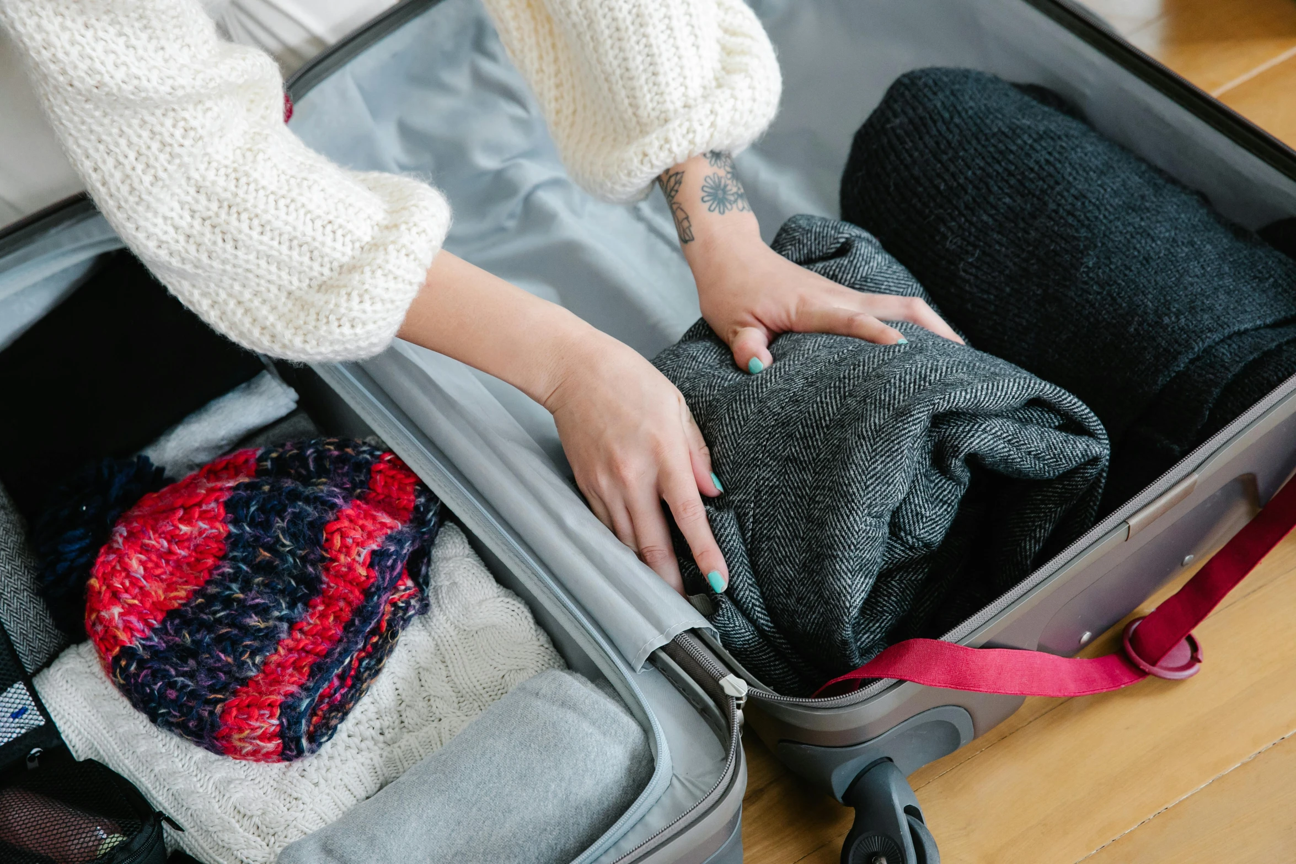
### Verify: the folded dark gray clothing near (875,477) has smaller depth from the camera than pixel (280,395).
Yes

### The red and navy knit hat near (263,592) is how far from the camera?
It's roughly 74.4 cm from the lens.

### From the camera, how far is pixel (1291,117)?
Estimated at 109.5 cm.

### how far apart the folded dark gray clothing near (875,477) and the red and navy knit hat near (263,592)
I get 36.8 cm.

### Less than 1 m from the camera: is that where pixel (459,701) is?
Yes

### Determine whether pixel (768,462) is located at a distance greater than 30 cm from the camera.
Yes

